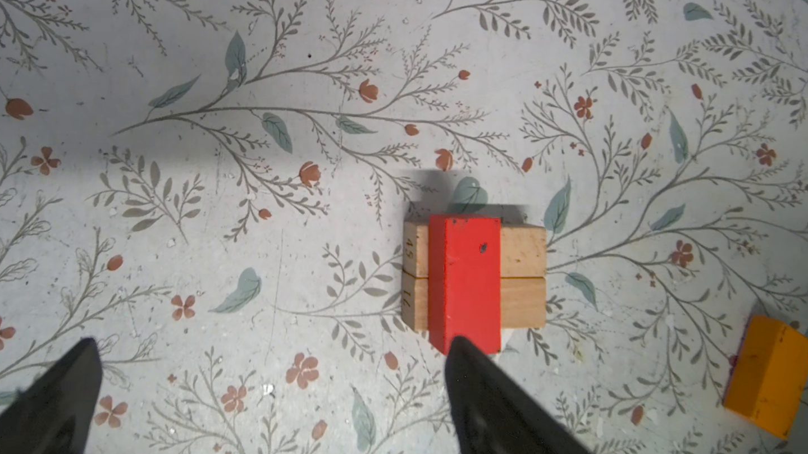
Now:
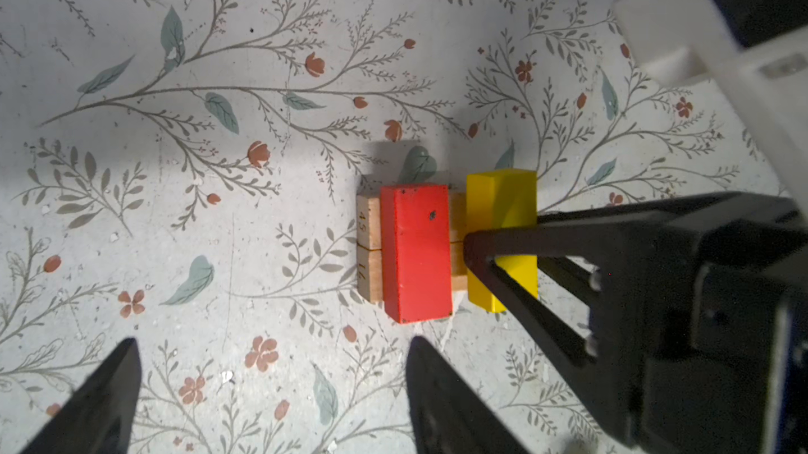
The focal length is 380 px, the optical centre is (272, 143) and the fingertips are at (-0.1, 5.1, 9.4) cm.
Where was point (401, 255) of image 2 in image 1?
[449, 285]
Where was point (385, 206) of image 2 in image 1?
[434, 234]
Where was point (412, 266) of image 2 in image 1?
[461, 297]
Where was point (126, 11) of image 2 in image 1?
[196, 34]
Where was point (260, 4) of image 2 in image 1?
[319, 32]
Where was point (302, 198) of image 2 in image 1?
[350, 220]
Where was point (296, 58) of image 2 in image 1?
[350, 84]
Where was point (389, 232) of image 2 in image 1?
[437, 261]
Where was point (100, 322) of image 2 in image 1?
[153, 323]
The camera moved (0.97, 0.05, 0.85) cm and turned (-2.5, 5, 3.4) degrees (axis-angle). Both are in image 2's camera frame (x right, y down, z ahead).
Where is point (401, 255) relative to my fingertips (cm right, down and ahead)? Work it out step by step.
Match in image 1: (449, 285)
Lens distortion: small
With the camera's turn undone = (449, 285) rotated by (2.5, -5, -3.4) degrees = (415, 252)
Parallax in x = 415 − 401 = 14 px
Pixels from centre = 415 − 272 = 143 px
Depth = (focal length × move right − pixels from centre × move ahead) ÷ parallax = (380 × 0.97 − 143 × 0.85) ÷ 14 = (368.6 − 121.55) ÷ 14 = 247.05 ÷ 14 = 17.6 cm
Right of the camera ≈ 6.0 cm
Down from the camera ≈ 4.9 cm
Offset = (right, down, depth) − fingertips = (6.0, 4.9, 17.6) − (-0.1, 5.1, 9.4) = (6.1, -0.2, 8.2) cm
Between the fingers? no
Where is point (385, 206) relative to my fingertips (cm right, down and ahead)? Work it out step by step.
Match in image 1: (434, 234)
Lens distortion: small
With the camera's turn undone = (434, 234) rotated by (2.5, -5, -3.4) degrees = (399, 206)
Parallax in x = 399 − 385 = 14 px
Pixels from centre = 399 − 272 = 127 px
Depth = (focal length × move right − pixels from centre × move ahead) ÷ parallax = (380 × 0.97 − 127 × 0.85) ÷ 14 = (368.6 − 107.95) ÷ 14 = 260.65 ÷ 14 = 18.6 cm
Right of the camera ≈ 5.5 cm
Down from the camera ≈ 2.9 cm
Offset = (right, down, depth) − fingertips = (5.5, 2.9, 18.6) − (-0.1, 5.1, 9.4) = (5.6, -2.2, 9.2) cm
Between the fingers? no
